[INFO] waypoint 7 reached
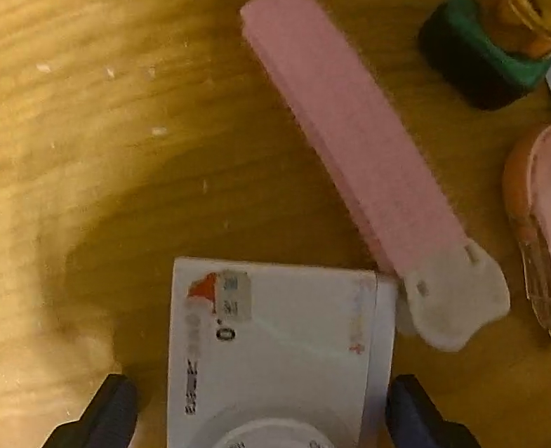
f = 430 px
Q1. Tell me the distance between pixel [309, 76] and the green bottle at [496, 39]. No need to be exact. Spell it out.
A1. two inches

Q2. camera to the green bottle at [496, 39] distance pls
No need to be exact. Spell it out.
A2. four inches

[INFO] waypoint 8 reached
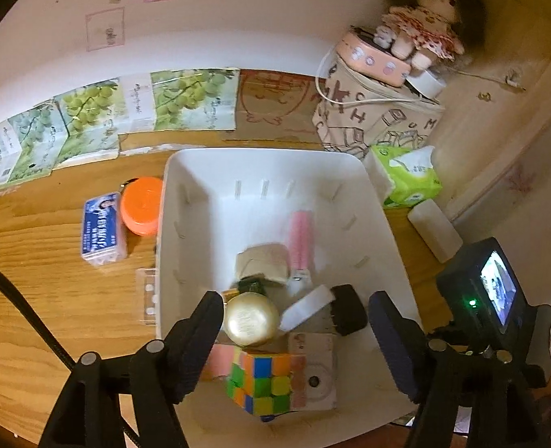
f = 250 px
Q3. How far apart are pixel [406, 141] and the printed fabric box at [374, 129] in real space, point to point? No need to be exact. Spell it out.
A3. three inches

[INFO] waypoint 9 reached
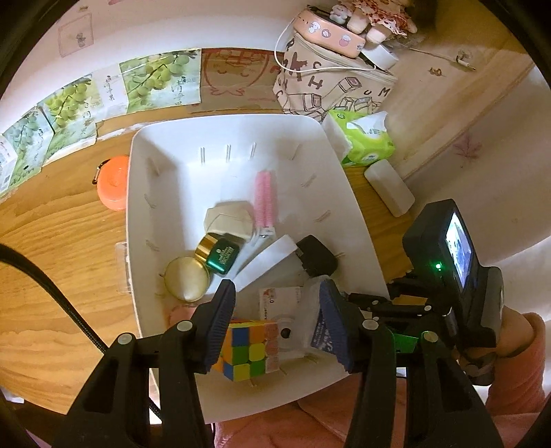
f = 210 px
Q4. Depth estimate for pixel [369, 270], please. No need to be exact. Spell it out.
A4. nine inches

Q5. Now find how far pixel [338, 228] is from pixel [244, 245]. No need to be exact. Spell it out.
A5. five inches

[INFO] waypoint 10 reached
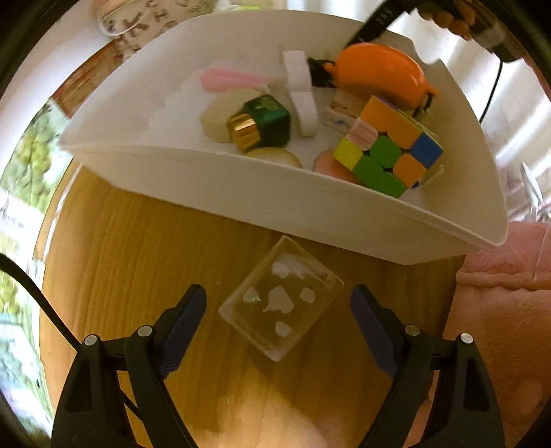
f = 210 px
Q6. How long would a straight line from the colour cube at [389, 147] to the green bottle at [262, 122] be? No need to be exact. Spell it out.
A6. three inches

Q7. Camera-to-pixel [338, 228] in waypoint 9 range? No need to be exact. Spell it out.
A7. eleven inches

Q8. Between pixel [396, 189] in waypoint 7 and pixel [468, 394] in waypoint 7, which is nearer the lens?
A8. pixel [396, 189] in waypoint 7

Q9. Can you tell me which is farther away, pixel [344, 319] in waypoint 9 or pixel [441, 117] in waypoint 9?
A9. pixel [441, 117] in waypoint 9

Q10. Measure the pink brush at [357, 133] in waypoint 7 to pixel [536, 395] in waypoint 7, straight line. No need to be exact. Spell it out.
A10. five inches

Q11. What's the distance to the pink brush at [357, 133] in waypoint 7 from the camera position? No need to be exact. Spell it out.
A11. four inches

